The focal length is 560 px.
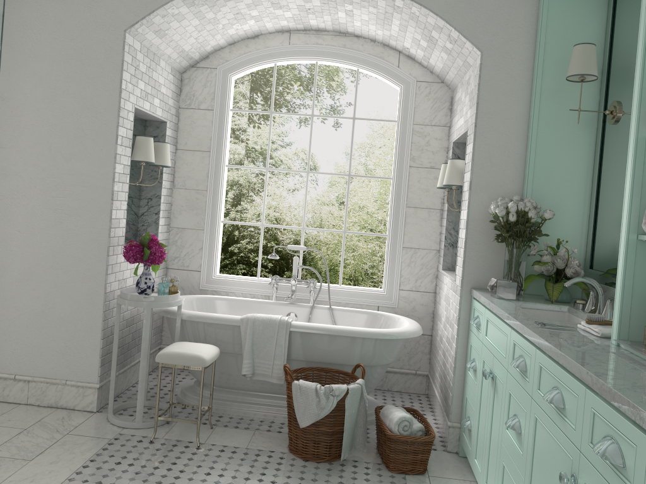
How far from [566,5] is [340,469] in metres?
3.33

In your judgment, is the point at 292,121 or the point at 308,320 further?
the point at 292,121

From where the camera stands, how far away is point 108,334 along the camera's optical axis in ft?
13.5

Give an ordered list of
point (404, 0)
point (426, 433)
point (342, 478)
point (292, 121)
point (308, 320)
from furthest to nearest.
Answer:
point (292, 121), point (308, 320), point (404, 0), point (426, 433), point (342, 478)

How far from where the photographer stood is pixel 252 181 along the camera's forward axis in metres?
10.3

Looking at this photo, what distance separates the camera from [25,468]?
10.3ft

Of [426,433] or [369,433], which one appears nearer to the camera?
[426,433]

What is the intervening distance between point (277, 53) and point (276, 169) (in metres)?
1.06

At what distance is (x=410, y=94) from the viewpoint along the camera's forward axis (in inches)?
198

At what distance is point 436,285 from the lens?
16.4 feet

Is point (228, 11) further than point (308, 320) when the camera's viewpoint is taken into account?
No

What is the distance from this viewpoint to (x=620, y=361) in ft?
6.49

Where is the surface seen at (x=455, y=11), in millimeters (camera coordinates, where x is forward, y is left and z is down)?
(3807, -900, -1415)

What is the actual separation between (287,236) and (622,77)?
24.3ft

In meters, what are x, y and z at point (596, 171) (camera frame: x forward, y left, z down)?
(3.63, -1.78, -0.31)

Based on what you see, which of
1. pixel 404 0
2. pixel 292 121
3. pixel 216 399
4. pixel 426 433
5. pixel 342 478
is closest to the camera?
pixel 342 478

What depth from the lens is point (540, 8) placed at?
12.2 ft

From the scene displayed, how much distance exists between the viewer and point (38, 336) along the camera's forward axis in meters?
4.05

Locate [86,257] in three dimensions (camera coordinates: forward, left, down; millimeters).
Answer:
(4020, 1704, 280)

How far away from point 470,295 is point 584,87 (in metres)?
1.57

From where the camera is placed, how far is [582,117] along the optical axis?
369 cm

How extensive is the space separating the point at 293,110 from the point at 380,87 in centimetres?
163

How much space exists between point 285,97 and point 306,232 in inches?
99.1
